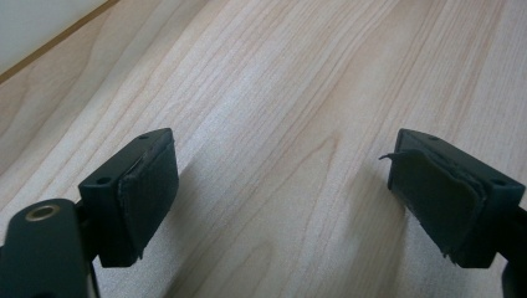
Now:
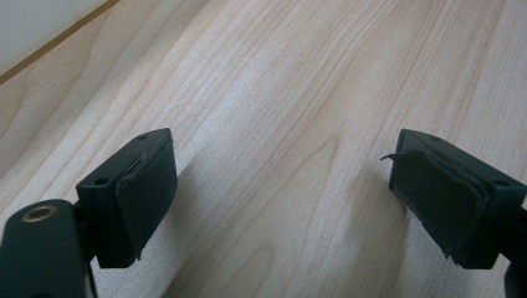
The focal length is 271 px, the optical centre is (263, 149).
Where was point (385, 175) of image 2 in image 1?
[384, 175]
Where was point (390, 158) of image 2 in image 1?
[389, 157]
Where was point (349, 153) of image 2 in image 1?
[349, 152]
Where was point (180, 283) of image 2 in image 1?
[179, 280]
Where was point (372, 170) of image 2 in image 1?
[371, 169]
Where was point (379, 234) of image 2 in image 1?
[378, 232]
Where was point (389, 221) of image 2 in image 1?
[388, 220]
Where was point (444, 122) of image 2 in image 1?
[443, 121]
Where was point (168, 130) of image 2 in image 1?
[169, 130]
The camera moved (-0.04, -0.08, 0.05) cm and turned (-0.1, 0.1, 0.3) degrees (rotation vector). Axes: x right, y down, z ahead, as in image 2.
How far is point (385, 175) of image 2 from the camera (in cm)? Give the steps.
Same point in image 1: (384, 175)
Lens distortion: small
Corrected for the turn = (384, 175) rotated by (0.1, -0.1, -0.3) degrees = (384, 174)
Shift in x = 384 − 385 = -1 px, too small to triangulate
Depth ≈ 10.2 cm
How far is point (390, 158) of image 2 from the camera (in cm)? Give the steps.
Same point in image 1: (389, 157)
Lens distortion: small
Corrected for the turn = (389, 157) rotated by (0.1, -0.1, -0.3) degrees = (388, 156)
Shift in x = 388 − 390 = -2 px, too small to triangulate
Depth ≈ 10.3 cm
